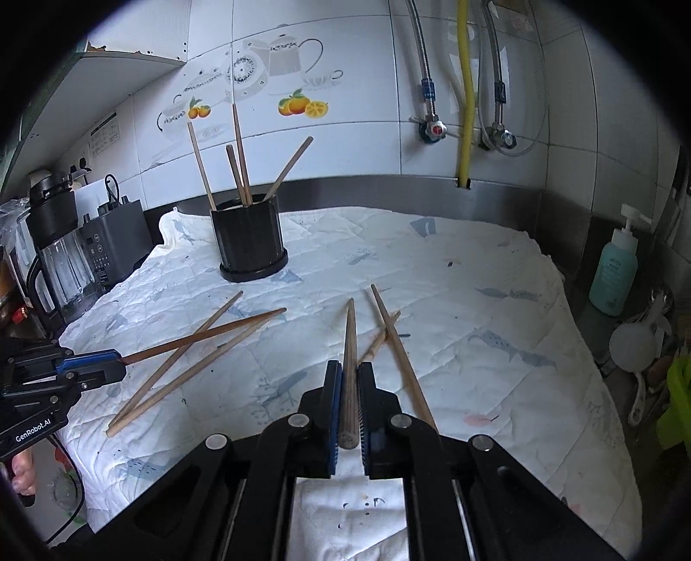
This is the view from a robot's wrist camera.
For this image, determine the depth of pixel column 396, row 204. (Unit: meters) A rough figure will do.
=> 0.48 meters
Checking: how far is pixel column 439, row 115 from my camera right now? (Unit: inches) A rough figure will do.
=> 15 inches
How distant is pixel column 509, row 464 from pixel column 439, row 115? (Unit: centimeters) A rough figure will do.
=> 53 centimeters
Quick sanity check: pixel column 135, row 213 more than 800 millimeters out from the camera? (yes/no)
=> no
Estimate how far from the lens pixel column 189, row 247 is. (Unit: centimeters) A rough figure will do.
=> 53 centimeters
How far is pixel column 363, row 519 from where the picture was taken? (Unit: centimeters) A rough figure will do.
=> 11 centimeters
